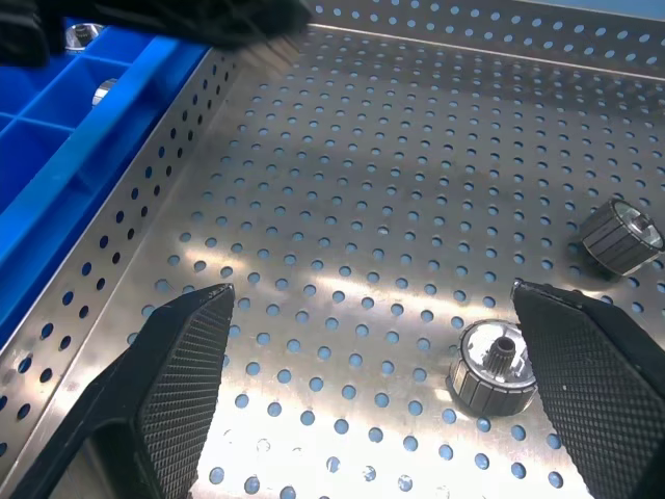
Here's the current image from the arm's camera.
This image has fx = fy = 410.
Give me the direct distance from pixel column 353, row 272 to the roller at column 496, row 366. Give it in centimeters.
9.3 cm or so.
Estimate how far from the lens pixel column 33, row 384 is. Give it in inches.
Estimated at 7.3 in.
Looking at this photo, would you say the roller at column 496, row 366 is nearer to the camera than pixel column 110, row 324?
Yep.
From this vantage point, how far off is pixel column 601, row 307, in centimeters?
Close to 7.7 cm.
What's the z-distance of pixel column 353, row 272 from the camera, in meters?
I'd estimate 0.241 m.
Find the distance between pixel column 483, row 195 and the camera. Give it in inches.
11.0 in, roughly.
